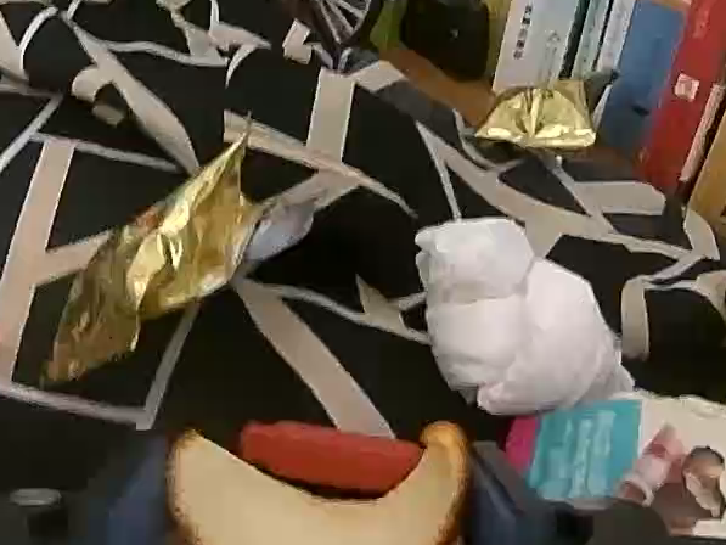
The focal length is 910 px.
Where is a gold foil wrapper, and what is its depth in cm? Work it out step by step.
Location: (547, 116)
Endpoints: (474, 132), (591, 112)
Apparent span = √((591 − 474)² + (132 − 112)²) = 119 px
Real span ≈ 3.7 cm
Distance from the camera = focal length × real span ÷ apparent span = 910 × 3.7 ÷ 119 = 28.3 cm
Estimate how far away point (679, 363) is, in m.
0.204
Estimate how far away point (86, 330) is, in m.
0.176
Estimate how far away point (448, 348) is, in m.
0.197
